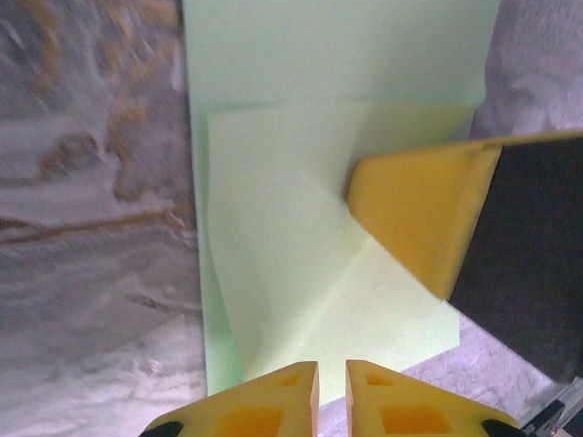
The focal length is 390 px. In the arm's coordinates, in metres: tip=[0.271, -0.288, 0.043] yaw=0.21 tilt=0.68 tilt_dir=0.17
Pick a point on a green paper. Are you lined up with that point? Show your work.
Green paper: at (276, 49)
Spot straight below the gripper: (268, 320)
Error right in the image ≈ 0.006 m
Error up in the image ≈ 0.071 m
Image right, in the arm's axes = (cos(yaw), sin(yaw)) = (cos(0.21), sin(0.21)) = (0.978, 0.208)
Image up, in the arm's axes = (-sin(yaw), cos(yaw)) = (-0.208, 0.978)
Move = error right × image right + error up × image up = 0.006 × (0.978, 0.208) + 0.071 × (-0.208, 0.978) = (-0.009, 0.071) m
Goal = tip + move = (0.271, -0.288) + (-0.009, 0.071) = (0.262, -0.217) m
Length of the move = √((-0.009)² + 0.071²) = 0.072 m
Lined up (within 0.02 m)? 0.072 ≥ 0.02, so no
